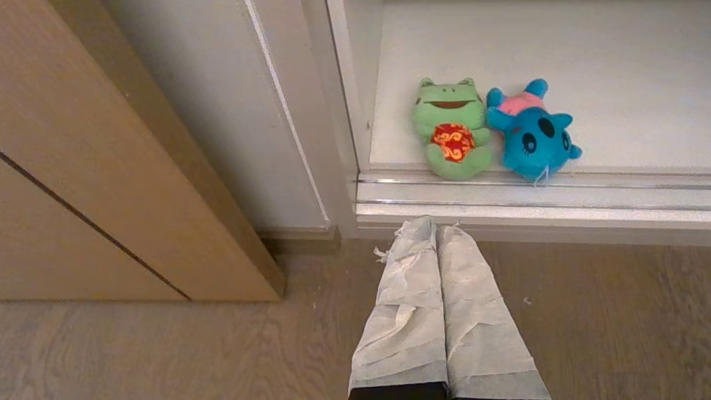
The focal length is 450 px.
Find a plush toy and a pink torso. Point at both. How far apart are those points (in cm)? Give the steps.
Plush toy: at (448, 107), depth: about 71.8 cm
Pink torso: at (523, 100), depth: about 72.5 cm
Gap across the image: about 12.1 cm
Depth gap = 72.5 - 71.8 = 0.7 cm
Straight-line distance = sqrt(gap across the image^2 + depth gap^2) = sqrt(12.1^2 + 0.7^2) = 12.1 cm
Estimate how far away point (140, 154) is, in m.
0.386
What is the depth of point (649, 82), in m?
0.816
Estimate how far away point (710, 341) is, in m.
0.691
